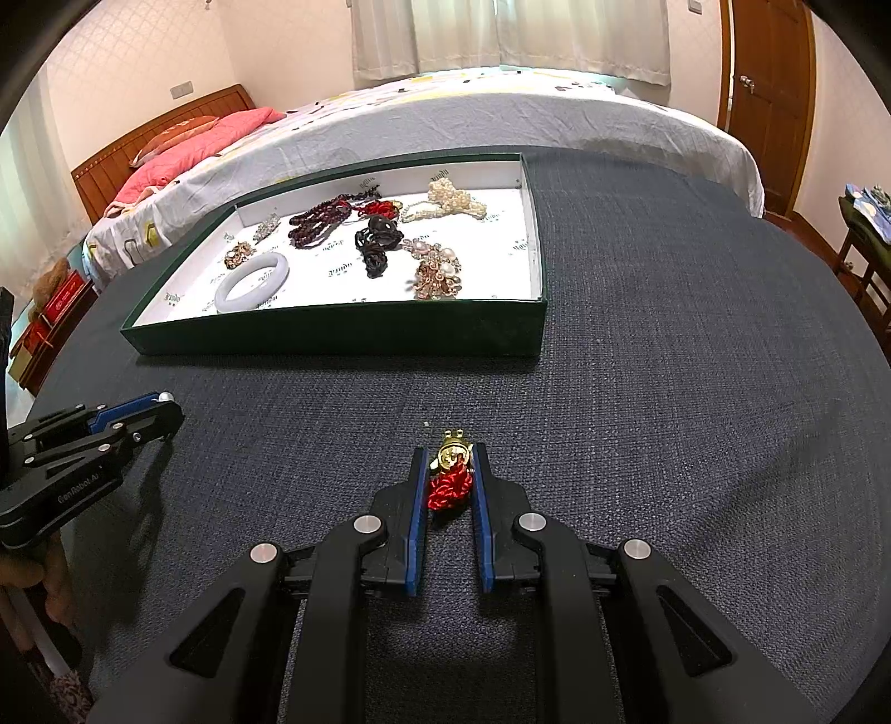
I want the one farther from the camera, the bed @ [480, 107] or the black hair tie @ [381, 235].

bed

